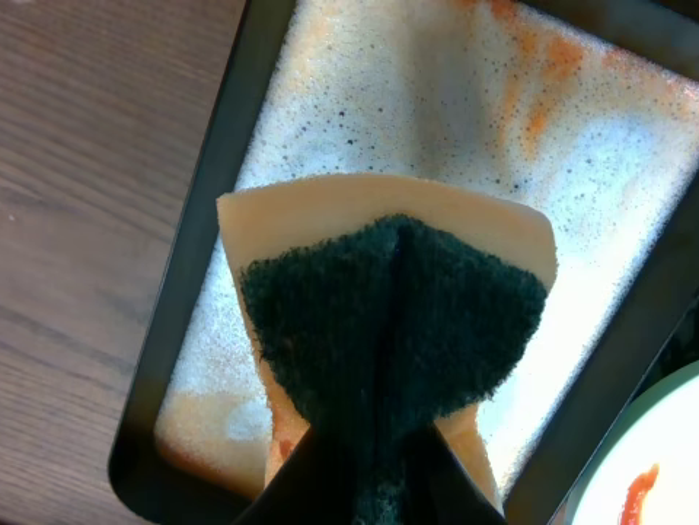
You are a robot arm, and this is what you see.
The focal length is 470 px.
Who is nearer to the camera, the spot at pixel (175, 193) or the spot at pixel (57, 493)?
The spot at pixel (175, 193) is closer.
In this picture, how far from the camera is the spot at pixel (213, 185)? No need to be exact.
That's 21 centimetres.
Give the depth of the spot at pixel (191, 368) relative to the camera. No need to be exact.
The spot at pixel (191, 368) sits about 23 centimetres away.
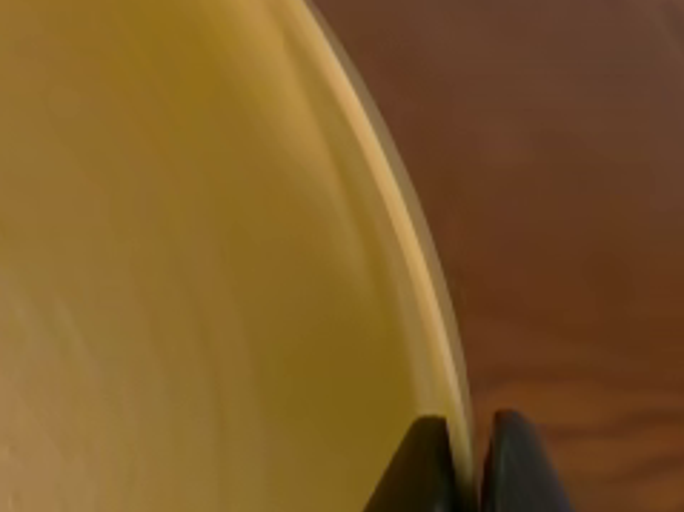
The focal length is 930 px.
Who is nearer to the camera, the spot at pixel (653, 276) or the spot at pixel (38, 430)?
The spot at pixel (38, 430) is closer.
In this picture, how far from the camera is the spot at pixel (133, 41)? No need to be exact.
That's 12 centimetres.
Give the depth of the spot at pixel (370, 27) relative to the camera. No need to be exact.
The spot at pixel (370, 27) sits about 38 centimetres away.
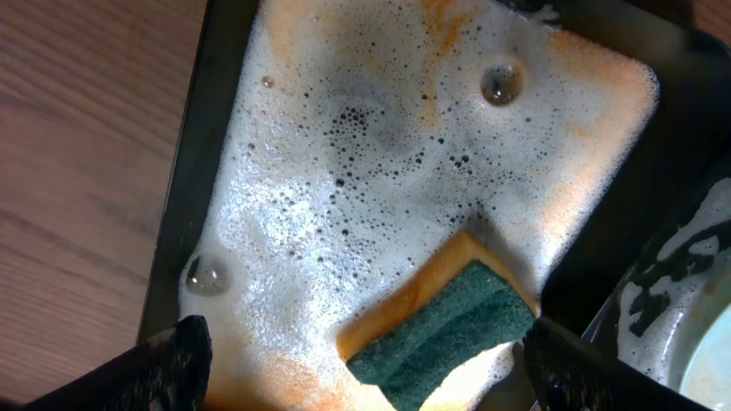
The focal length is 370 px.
Who is nearer to the camera, the spot at pixel (271, 179) or the spot at pixel (254, 376)?
The spot at pixel (271, 179) is closer.
In this picture, how far from the camera is the green-yellow sponge near (448, 332)? No need to be exact.
That's 18 centimetres.
Give the depth of the rectangular tray near (377, 150) relative to the camera. No need to be exact.
The rectangular tray near (377, 150) sits about 17 centimetres away.
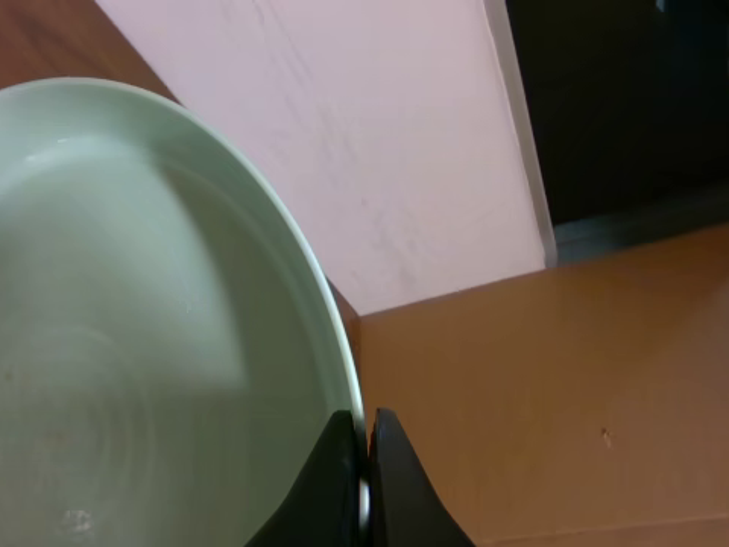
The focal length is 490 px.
Who is nearer to the camera, the spot at pixel (590, 85) or the glossy mint plate near (75, 335)?
The glossy mint plate near (75, 335) is closer.
In this picture, how far from the camera is the spot at pixel (652, 239)? No need to be exact.
That's 79 centimetres.
Give the depth of the spot at pixel (711, 325) relative to the camera. No need to be exact.
The spot at pixel (711, 325) sits about 68 centimetres away.
